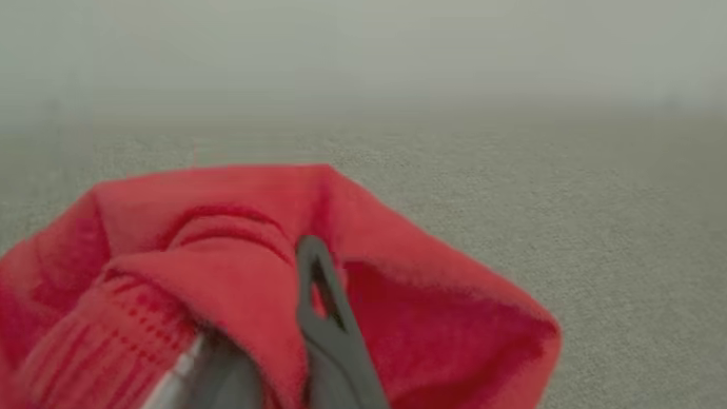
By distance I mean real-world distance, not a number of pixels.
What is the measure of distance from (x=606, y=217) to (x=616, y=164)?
0.221 feet

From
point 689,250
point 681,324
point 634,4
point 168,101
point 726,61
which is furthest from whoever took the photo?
point 726,61

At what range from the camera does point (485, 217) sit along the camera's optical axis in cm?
27.0

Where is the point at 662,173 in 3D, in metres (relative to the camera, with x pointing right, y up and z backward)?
(0.192, 0.020, -0.358)

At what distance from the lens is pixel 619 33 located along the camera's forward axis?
0.491m

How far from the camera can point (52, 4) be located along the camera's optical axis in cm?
30.0

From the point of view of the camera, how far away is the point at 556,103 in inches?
20.95

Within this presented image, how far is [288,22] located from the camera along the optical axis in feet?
1.216

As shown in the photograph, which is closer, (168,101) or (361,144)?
(361,144)

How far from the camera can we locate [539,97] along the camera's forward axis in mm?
517

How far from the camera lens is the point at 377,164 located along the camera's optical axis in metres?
0.290

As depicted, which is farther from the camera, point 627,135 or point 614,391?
point 627,135

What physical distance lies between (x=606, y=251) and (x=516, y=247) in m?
0.052

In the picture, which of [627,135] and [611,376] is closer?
[611,376]

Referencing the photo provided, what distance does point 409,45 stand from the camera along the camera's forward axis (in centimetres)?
42.4

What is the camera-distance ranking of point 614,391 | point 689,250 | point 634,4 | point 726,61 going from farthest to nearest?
1. point 726,61
2. point 634,4
3. point 689,250
4. point 614,391

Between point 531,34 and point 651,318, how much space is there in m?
0.288

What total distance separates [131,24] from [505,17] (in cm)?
29.2

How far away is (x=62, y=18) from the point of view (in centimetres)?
30.8

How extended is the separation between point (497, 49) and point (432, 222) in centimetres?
25.8

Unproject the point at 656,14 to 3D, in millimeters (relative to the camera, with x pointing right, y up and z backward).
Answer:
(259, 170, -490)

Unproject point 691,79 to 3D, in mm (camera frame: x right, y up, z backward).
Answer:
(335, 129, -570)
